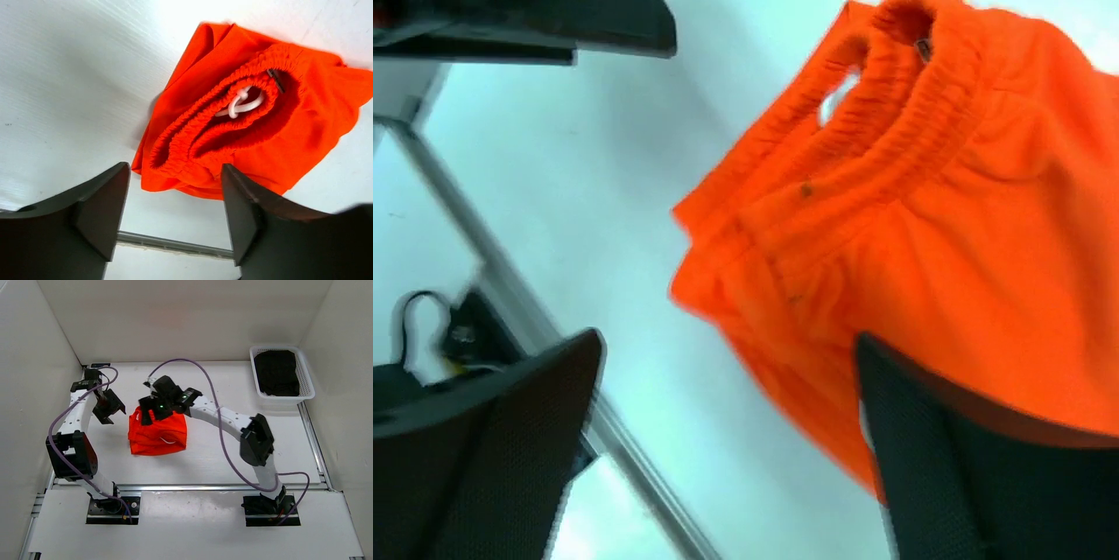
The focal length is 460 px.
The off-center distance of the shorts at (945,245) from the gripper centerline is 10.6 centimeters to the right.
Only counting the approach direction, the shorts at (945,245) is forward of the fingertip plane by 8.0 centimeters.
